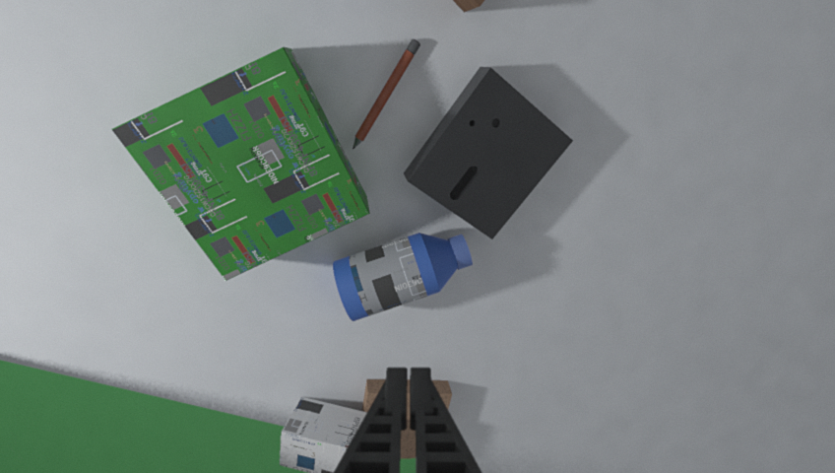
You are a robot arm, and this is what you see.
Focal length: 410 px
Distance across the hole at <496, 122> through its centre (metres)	0.007m
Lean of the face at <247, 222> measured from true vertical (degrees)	90 degrees
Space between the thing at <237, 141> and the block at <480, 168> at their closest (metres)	0.038m
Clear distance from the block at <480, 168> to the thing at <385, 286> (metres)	0.012m
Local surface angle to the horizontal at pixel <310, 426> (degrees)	90 degrees
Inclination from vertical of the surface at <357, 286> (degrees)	61 degrees
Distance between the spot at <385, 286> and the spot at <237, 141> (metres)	0.156m
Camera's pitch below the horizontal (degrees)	65 degrees
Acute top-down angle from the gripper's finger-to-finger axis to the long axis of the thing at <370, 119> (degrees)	57 degrees
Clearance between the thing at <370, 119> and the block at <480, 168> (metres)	0.045m
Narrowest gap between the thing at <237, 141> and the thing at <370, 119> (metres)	0.008m
